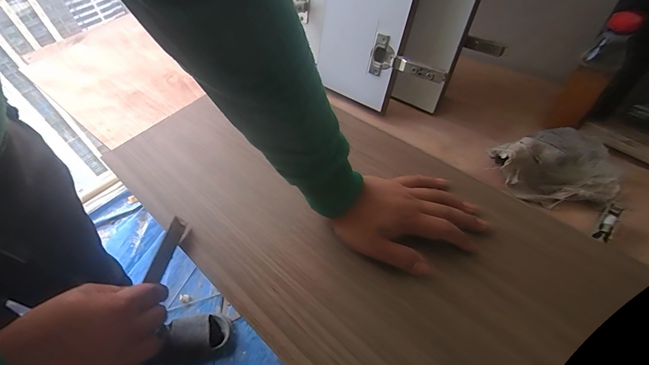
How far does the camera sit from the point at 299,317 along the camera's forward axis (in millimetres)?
318

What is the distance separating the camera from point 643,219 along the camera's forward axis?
394mm

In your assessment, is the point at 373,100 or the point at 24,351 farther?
the point at 373,100

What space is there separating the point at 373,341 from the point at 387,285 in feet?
0.183

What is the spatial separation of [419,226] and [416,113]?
279mm

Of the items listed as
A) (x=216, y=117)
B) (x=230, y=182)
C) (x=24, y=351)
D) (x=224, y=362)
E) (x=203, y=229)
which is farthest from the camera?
(x=224, y=362)

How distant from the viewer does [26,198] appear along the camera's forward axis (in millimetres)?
407

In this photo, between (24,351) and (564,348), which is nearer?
(24,351)

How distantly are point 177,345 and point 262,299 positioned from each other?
63.3 cm

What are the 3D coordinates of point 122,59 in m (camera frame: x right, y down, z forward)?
(-0.458, -0.279, 0.713)

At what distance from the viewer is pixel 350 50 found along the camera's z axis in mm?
518

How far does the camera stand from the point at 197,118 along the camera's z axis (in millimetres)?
524

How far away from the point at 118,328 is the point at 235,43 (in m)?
0.264

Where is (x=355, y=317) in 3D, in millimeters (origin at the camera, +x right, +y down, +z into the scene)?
(31, 135, 314)

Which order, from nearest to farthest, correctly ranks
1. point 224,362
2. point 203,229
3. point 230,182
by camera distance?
point 203,229
point 230,182
point 224,362

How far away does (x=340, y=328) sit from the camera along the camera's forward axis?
1.012 ft

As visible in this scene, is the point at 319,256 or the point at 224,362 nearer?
the point at 319,256

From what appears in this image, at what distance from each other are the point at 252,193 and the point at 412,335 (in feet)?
0.830

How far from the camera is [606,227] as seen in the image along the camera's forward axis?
36.4 cm

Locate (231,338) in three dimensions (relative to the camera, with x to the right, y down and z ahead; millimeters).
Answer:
(-265, 446, 894)

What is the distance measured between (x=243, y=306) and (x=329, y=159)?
0.178m

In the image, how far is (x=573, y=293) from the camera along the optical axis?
1.019ft

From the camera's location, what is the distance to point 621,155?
0.460 meters
